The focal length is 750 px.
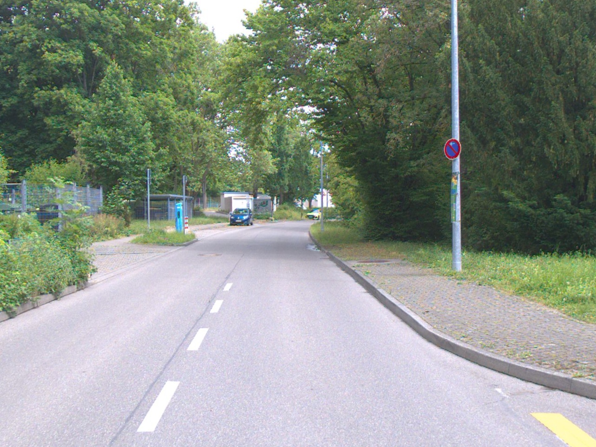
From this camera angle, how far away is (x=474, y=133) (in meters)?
19.7

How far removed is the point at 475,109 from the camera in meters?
19.1

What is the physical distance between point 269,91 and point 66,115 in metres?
34.4

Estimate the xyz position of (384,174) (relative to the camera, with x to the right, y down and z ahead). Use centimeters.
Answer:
(350, -190, 3024)

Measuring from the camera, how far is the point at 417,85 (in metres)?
30.9

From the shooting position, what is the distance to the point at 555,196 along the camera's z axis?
1859 centimetres

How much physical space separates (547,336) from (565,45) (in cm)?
1029

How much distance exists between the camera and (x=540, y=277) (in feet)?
40.0

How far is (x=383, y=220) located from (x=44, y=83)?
34.0m

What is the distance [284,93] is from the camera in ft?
102

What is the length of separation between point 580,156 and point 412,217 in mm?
14454

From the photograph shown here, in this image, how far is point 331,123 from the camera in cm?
2927

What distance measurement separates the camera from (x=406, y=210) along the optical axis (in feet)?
108

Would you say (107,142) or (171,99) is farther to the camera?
(171,99)

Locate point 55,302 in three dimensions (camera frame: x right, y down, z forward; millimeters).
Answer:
(-3974, 1241, 12331)

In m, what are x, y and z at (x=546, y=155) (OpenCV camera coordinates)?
(6.12, -1.60, 18.51)

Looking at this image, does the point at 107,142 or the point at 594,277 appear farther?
the point at 107,142

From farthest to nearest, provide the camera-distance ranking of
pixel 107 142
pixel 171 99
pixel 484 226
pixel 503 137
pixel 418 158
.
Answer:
pixel 171 99, pixel 107 142, pixel 418 158, pixel 484 226, pixel 503 137

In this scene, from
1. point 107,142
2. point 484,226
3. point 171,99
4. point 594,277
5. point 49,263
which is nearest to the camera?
point 594,277

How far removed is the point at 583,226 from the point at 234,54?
15366 millimetres

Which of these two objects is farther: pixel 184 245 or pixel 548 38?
pixel 184 245

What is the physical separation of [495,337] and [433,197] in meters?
22.0

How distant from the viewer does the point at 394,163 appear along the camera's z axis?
2952 centimetres
